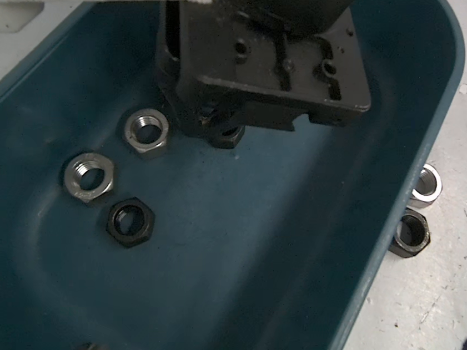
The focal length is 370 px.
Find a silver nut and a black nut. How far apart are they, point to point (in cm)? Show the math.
Silver nut: pixel (79, 173), depth ~ 19.4 cm
Black nut: pixel (131, 217), depth ~ 19.3 cm
Gap across the image ~ 3.4 cm
Depth gap = 19.4 - 19.3 = 0.1 cm
Distance = sqrt(gap across the image**2 + depth gap**2) = sqrt(3.4**2 + 0.1**2) = 3.4 cm
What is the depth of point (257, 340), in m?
0.185
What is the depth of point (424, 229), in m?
0.210
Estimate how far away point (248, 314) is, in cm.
18.8
